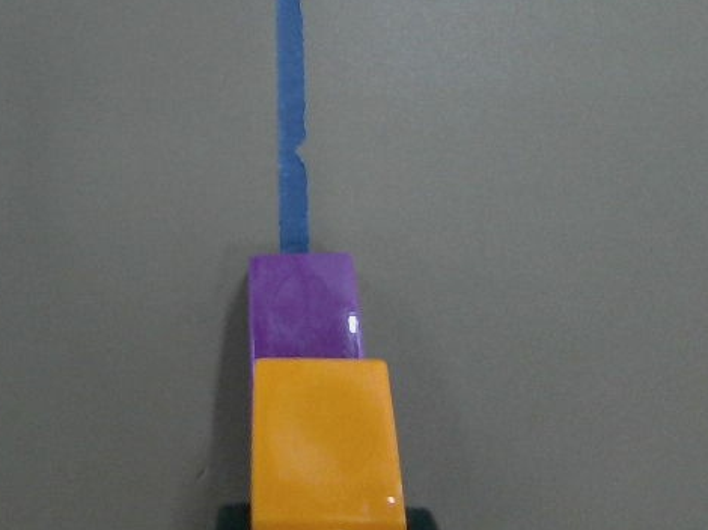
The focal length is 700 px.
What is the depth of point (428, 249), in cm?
23.1
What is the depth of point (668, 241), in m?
0.236
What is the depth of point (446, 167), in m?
0.240
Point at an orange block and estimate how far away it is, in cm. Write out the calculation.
Location: (324, 435)
Endpoints: (252, 445), (396, 445)
Apparent span = 396 - 252 = 144 px
True span: about 3.2 cm
Distance from the camera = focal length * true span / apparent span = 700 * 3.2 / 144 = 15.6 cm
